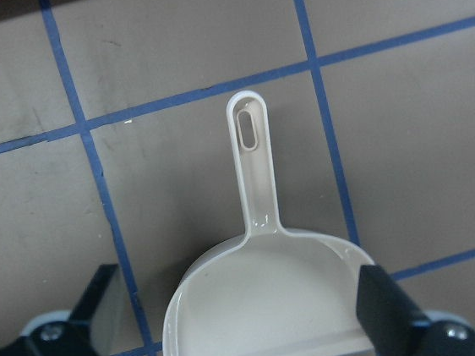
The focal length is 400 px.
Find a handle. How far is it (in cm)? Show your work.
Position in the image: (247, 107)
Edge pixels: (243, 91), (266, 233)
Size in the image = sqrt((266 - 243)**2 + (233 - 91)**2) = 144 px
True size ~ 14.6 cm
Distance from the camera = focal length * true size / size in the image = 400 * 14.6 / 144 = 40.6 cm
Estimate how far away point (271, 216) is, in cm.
40.9
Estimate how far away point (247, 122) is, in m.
0.399
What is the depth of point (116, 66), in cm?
38.5
